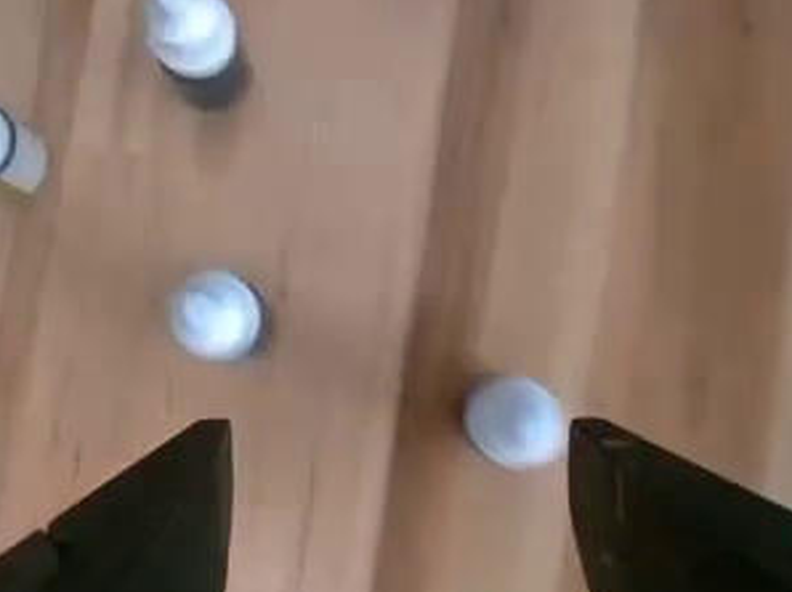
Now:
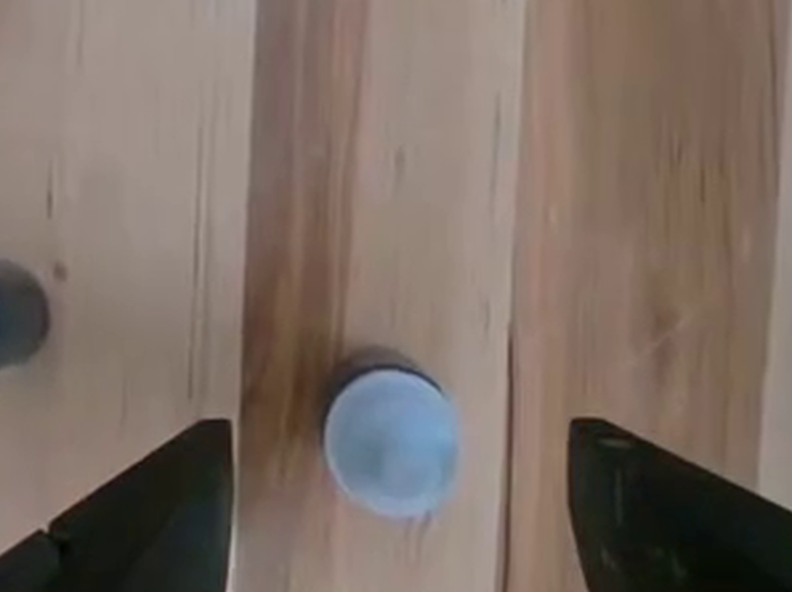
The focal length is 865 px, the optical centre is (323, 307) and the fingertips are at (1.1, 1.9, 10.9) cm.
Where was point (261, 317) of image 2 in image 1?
[419, 339]
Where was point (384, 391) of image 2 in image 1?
[509, 390]
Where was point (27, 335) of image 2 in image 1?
[267, 336]
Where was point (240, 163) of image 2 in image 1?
[417, 236]
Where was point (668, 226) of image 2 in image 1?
[710, 297]
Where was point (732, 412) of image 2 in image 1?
[750, 424]
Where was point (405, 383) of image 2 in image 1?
[526, 386]
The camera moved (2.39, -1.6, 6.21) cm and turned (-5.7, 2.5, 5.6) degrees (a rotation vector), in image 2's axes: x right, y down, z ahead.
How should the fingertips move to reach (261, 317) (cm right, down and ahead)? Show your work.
In image 1: (419, 339)
Lens distortion: small
Without the rotation = (419, 339) rotated by (5.7, -2.5, -5.6) degrees = (380, 245)
Shift in x = 380 - 261 = 119 px
Pixels from centre = 380 - 323 = 57 px
Depth = (focal length * move right - pixels from centre * move ahead) / shift = (865 * 2.39 - 57 * 6.21) / 119 = (2067.35 - 353.97) / 119 = 1713.38 / 119 = 14.4 cm
Right of the camera = (x - centre x) * depth / focal length = (261 - 323) * 14.4 / 865 = -1.0 cm
Down from the camera = (y - centre y) * depth / focal length = (317 - 307) * 14.4 / 865 = 0.2 cm
From the fingertips = (right, down, depth) - fingertips = (-1.0, 0.2, 14.4) - (1.1, 1.9, 10.9) = (-2.1, -1.7, 3.5) cm
Between the fingers? no
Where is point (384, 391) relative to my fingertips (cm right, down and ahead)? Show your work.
In image 1: (509, 390)
Lens distortion: small
Without the rotation = (509, 390) rotated by (5.7, -2.5, -5.6) degrees = (472, 287)
Shift in y = 287 - 391 = -104 px
Pixels from centre = 287 - 307 = -20 px
Depth = (focal length * move down - pixels from centre * move ahead) / shift = (865 * (-1.6) - (-20) * 6.21) / (-104) = (-1384 - (-124.2)) / (-104) = -1259.8 / (-104) = 12.1 cm
Right of the camera = (x - centre x) * depth / focal length = (384 - 323) * 12.1 / 865 = 0.9 cm
Down from the camera = (y - centre y) * depth / focal length = (391 - 307) * 12.1 / 865 = 1.2 cm
From the fingertips = (right, down, depth) - fingertips = (0.9, 1.2, 12.1) - (1.1, 1.9, 10.9) = (-0.2, -0.7, 1.2) cm
Between the fingers? maybe
